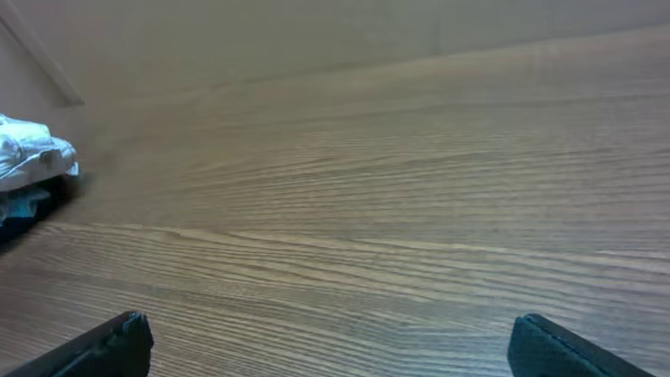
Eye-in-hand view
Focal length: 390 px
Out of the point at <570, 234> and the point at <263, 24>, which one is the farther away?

The point at <263, 24>

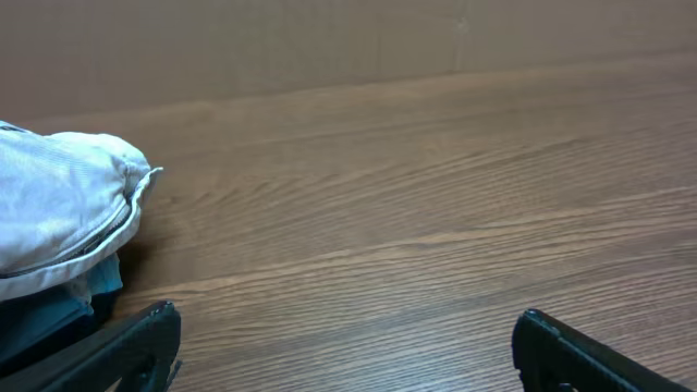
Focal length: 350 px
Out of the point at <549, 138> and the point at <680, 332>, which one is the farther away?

The point at <549, 138>

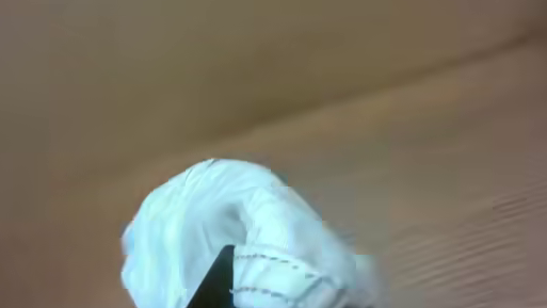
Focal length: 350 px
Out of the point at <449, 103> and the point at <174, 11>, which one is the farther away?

The point at <449, 103>

